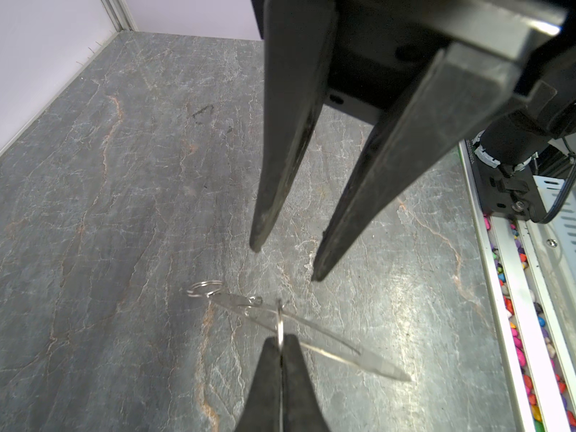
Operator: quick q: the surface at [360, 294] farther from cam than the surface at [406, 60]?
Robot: Yep.
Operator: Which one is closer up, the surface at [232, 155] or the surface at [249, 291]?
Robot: surface at [249, 291]
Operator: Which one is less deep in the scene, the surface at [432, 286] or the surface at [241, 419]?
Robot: surface at [241, 419]
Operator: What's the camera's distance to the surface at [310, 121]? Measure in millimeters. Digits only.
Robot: 87
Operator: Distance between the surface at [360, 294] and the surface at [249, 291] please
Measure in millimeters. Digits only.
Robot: 123
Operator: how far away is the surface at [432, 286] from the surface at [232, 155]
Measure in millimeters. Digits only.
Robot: 305
